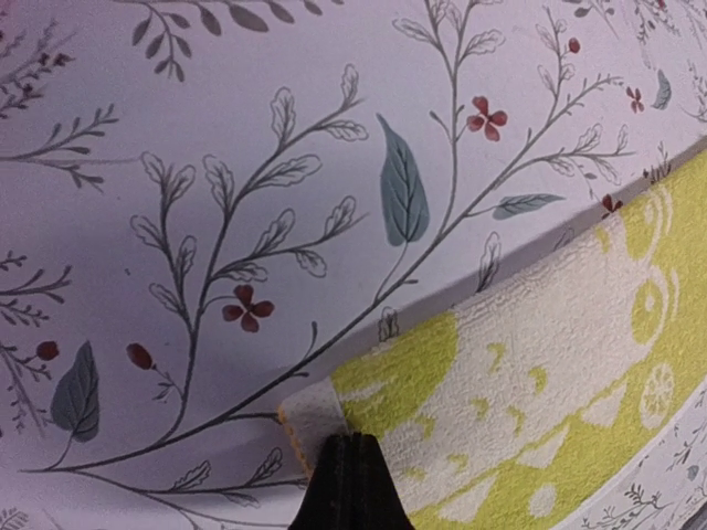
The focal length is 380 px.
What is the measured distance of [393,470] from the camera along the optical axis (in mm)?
99

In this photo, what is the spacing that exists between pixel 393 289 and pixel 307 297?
2.3 cm

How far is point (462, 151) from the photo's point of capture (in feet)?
0.333

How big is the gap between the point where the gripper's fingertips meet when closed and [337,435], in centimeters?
0.9

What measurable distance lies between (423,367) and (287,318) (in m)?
0.039

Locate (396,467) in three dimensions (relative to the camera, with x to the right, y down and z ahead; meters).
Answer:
(0.014, 0.061, 0.099)

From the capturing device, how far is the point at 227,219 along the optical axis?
0.090 meters

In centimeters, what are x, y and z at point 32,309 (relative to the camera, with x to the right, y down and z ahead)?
(-9.0, 1.4, 8.0)

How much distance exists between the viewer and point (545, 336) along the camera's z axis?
107mm

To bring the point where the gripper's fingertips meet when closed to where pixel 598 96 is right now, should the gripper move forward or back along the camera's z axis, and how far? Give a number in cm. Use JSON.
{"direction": "forward", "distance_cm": 1.8}

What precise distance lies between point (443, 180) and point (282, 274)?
0.166ft

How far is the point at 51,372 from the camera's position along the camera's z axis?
0.269 ft

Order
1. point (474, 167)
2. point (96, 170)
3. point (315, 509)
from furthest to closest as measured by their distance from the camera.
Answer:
1. point (474, 167)
2. point (96, 170)
3. point (315, 509)

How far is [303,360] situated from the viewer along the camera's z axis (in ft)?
0.316

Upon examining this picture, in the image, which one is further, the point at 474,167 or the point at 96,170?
the point at 474,167

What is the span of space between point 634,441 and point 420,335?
0.426ft

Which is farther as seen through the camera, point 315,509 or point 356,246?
point 356,246

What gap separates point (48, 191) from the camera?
7.9 cm

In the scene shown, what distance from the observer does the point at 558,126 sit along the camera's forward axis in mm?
108

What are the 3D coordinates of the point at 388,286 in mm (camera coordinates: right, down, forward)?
(10, 7, 100)

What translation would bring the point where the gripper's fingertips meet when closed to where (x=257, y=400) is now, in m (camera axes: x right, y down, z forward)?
(-0.025, -0.014, 0.001)

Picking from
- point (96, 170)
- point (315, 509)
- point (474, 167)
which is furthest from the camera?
point (474, 167)

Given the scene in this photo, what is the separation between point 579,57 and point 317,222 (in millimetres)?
116

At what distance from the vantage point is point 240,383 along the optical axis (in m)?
0.093

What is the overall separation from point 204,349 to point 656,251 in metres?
0.168

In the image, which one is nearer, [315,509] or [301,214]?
[315,509]

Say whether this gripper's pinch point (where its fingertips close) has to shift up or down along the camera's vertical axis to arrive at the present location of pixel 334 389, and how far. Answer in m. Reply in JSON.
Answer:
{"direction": "up", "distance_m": 0.018}
